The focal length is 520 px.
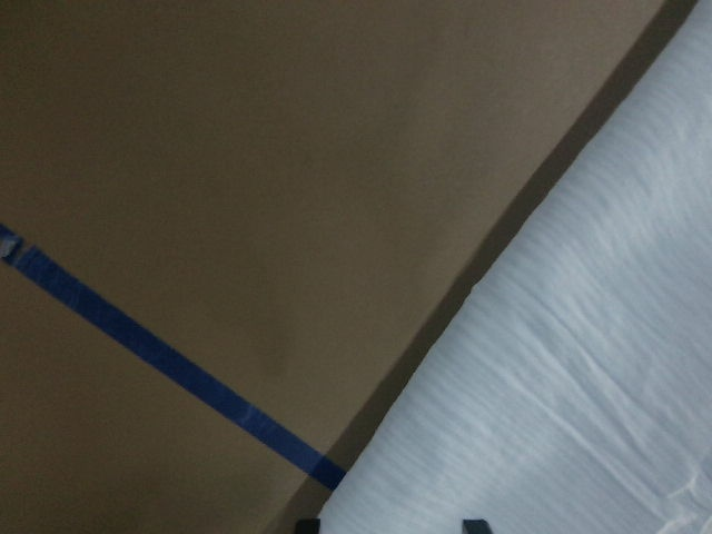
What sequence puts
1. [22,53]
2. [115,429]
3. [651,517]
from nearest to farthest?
[22,53]
[115,429]
[651,517]

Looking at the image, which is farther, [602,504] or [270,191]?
[602,504]

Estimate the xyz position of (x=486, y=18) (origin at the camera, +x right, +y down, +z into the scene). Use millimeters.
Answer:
(49, -94, 193)

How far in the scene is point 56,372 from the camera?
0.593 feet

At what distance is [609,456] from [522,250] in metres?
0.101

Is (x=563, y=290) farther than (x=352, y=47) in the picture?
Yes

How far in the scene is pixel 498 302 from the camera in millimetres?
204

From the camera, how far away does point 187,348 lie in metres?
0.189

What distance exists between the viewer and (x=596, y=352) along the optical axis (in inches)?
8.58

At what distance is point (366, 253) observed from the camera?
197 mm

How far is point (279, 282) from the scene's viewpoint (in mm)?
192

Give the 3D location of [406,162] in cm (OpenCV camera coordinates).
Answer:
(1.9, -4.0, 19.5)

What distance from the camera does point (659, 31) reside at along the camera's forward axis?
0.209m

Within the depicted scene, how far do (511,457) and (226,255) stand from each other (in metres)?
0.140

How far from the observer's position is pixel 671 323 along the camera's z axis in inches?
8.85

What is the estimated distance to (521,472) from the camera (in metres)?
0.215

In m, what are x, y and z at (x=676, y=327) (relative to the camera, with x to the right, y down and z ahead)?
(0.140, 0.025, 0.226)

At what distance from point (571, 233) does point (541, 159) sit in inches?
1.25

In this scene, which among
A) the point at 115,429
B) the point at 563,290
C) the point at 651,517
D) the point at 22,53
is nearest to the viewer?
the point at 22,53

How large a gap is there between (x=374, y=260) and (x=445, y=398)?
0.061 meters

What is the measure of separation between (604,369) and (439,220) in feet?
0.320

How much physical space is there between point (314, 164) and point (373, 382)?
88 millimetres
